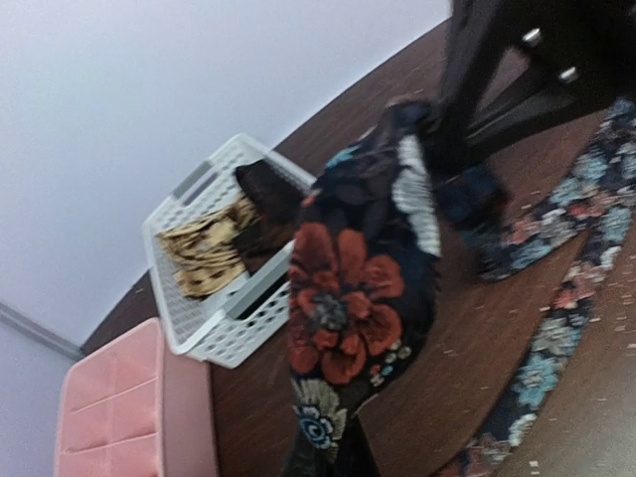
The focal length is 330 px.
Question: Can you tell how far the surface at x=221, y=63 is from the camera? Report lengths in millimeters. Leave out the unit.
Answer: 492

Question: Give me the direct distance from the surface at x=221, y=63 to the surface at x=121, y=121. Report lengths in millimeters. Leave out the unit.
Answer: 194

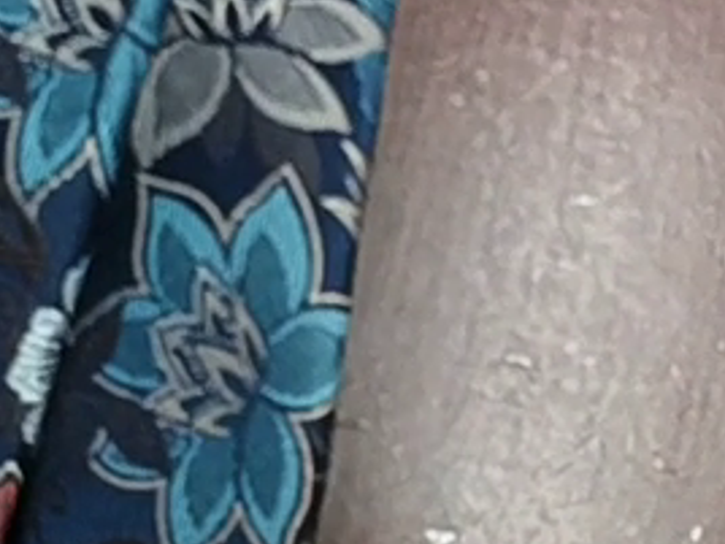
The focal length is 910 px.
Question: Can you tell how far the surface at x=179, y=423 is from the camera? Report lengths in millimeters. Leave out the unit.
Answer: 92

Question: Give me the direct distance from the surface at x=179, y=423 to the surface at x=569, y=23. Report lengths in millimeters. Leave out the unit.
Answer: 68

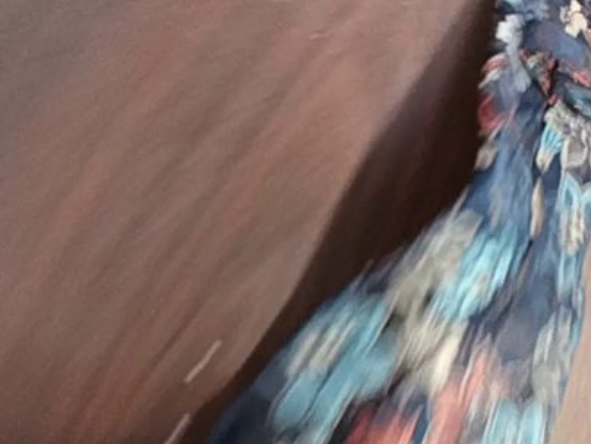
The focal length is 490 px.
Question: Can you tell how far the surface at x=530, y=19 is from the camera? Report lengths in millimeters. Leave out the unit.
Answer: 150

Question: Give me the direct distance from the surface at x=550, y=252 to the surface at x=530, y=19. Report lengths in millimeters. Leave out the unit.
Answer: 85

